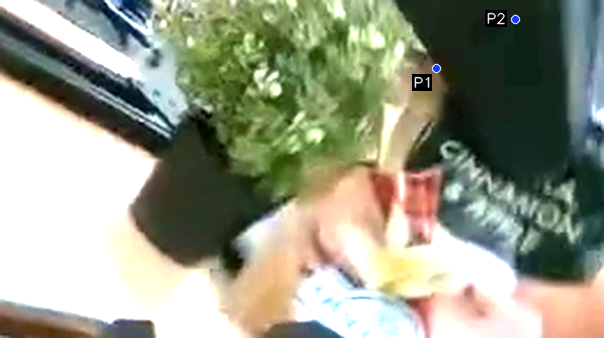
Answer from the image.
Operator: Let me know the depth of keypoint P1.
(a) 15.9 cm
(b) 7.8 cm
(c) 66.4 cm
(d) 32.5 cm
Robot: (a)
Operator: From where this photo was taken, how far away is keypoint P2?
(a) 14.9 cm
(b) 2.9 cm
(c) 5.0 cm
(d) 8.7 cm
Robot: (a)
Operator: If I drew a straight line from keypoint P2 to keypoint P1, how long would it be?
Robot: 1.7 cm
